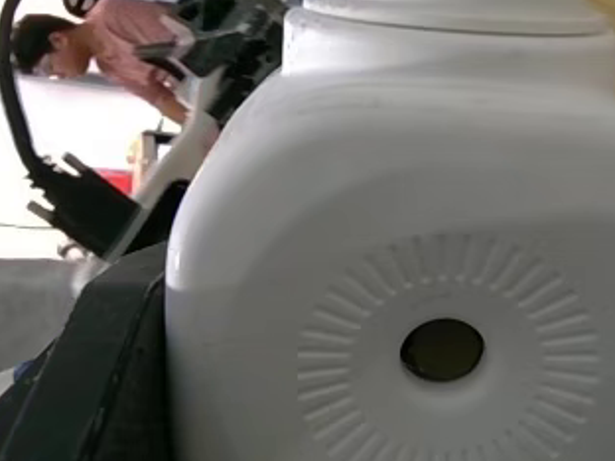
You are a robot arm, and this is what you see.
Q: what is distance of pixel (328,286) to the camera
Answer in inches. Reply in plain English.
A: About 2.8 inches.
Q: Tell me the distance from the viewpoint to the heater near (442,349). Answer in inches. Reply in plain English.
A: It's 3.1 inches away.
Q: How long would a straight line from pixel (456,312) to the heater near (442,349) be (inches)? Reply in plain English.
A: ~0.2 inches
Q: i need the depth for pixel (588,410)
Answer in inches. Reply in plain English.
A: 3.0 inches from the camera.
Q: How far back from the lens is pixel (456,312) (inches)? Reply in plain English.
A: That's 2.9 inches.
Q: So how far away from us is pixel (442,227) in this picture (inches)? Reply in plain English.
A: About 2.8 inches from the camera.
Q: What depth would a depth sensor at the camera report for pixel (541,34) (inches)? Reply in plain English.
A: The depth is 2.8 inches.
